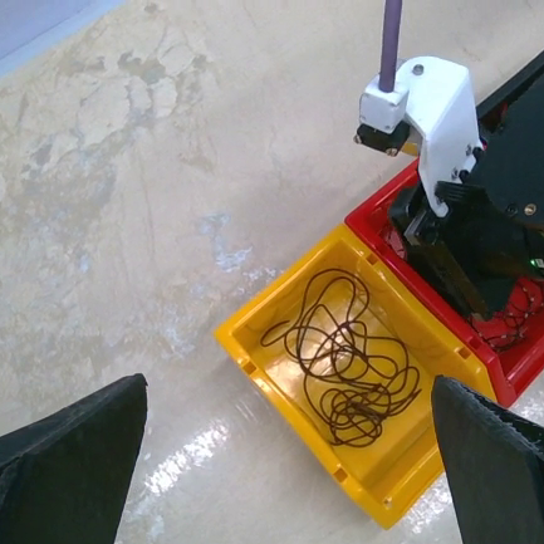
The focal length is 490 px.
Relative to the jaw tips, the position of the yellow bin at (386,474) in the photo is lower.
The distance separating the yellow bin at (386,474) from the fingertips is 24.8 cm.
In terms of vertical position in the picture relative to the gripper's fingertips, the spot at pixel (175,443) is further down.
